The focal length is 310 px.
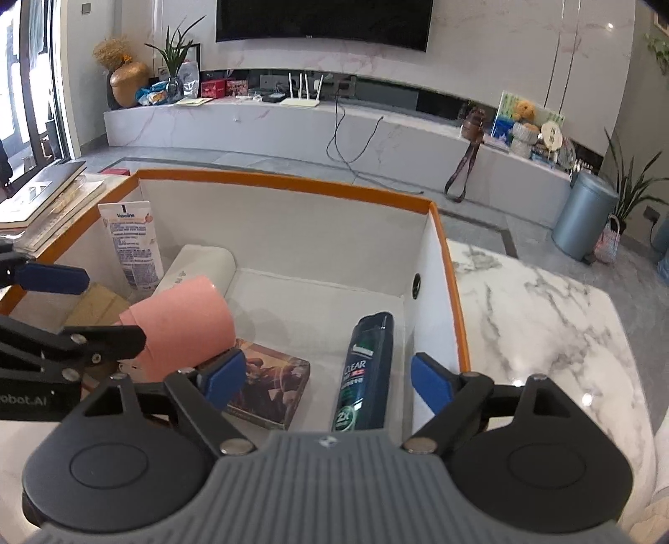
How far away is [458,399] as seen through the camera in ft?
0.253

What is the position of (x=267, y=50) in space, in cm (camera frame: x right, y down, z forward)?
(-35.9, -133.0, 141.1)

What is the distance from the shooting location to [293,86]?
1.506 m

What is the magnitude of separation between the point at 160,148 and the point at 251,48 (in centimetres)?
88.0

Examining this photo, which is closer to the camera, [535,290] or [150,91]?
[535,290]

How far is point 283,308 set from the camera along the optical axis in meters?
0.296

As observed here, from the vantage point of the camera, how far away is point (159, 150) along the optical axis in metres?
1.707

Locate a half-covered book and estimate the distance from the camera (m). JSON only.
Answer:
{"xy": [272, 385], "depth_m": 0.212}

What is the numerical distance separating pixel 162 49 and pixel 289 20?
954 millimetres

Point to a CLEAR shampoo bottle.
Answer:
[366, 373]

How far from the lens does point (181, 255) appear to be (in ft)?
0.968

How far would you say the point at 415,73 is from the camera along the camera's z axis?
4.335 feet

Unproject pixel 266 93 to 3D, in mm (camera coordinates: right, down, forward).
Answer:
(-376, -1114, 1583)

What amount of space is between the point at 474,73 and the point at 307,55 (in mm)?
901

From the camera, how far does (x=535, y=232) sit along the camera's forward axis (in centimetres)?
132.2

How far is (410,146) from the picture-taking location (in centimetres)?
137.5

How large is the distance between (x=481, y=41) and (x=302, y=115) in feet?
3.362

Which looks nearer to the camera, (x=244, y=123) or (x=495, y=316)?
(x=495, y=316)
